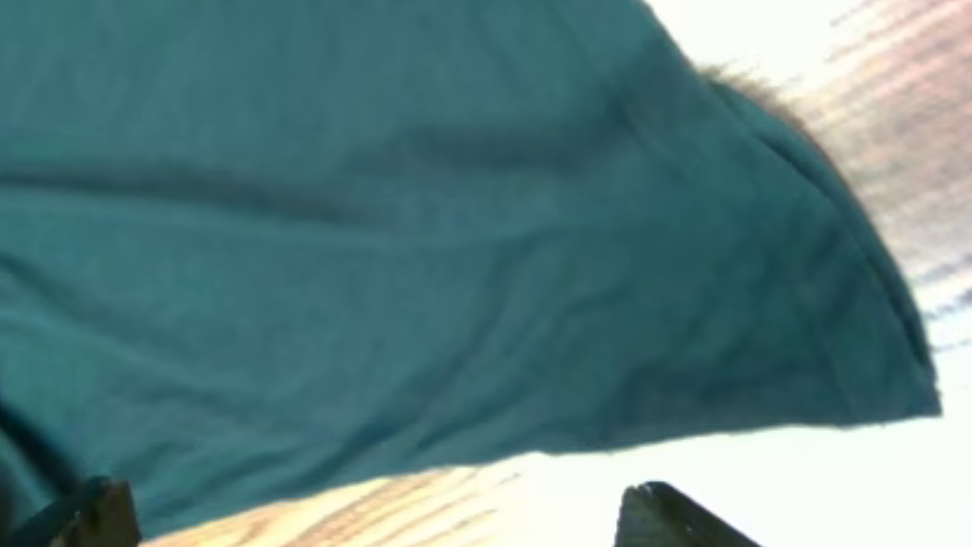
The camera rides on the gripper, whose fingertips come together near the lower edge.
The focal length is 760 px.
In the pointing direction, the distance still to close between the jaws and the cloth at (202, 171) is 20.4 cm.
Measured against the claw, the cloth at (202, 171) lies left.
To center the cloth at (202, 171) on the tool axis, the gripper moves 6.8 cm left and 2.5 cm down.
